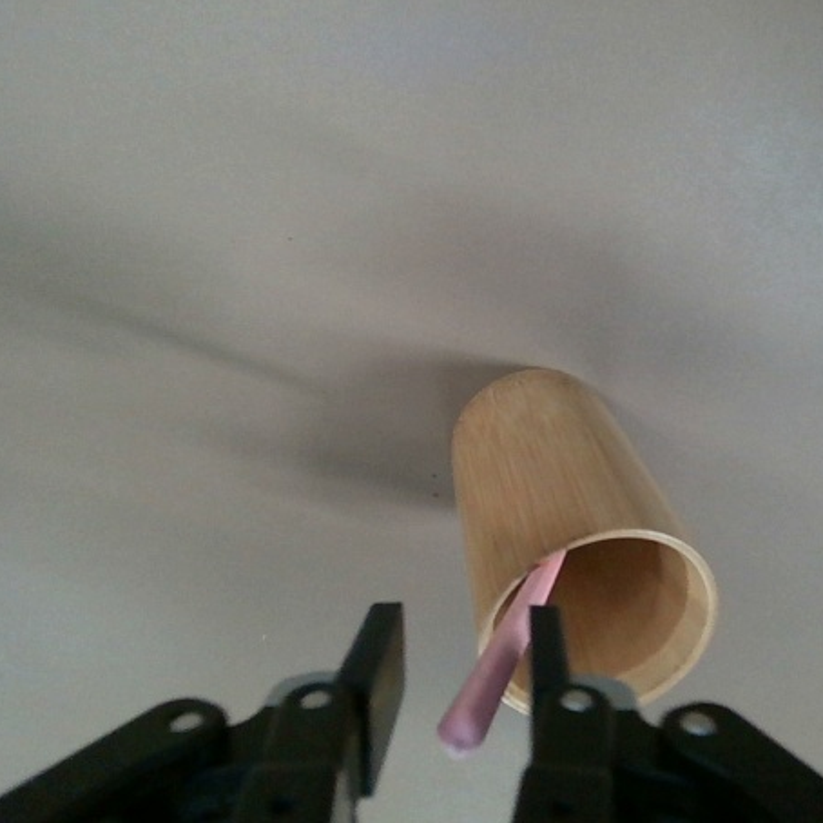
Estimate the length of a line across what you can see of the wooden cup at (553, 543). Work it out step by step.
Physical size ≈ 14.1 cm
Edge pixels: (468, 406), (650, 698)
Size in pixels = √((650 − 468)² + (698 − 406)²) = 344 px
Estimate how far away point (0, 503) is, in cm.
30.9
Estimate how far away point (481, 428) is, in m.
0.299
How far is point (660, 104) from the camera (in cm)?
28.3
